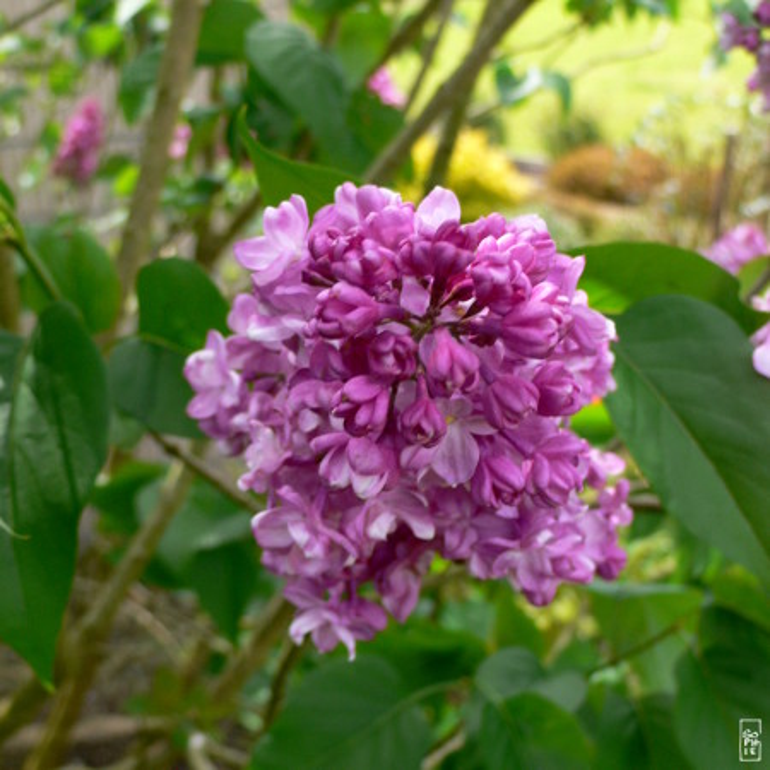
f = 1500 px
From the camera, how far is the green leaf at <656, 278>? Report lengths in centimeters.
34.8
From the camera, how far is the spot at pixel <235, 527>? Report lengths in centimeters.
51.6
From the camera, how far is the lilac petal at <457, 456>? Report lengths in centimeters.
28.8
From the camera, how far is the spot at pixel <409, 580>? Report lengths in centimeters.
31.8
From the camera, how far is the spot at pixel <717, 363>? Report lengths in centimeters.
32.7
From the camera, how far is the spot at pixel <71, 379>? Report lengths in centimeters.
34.9
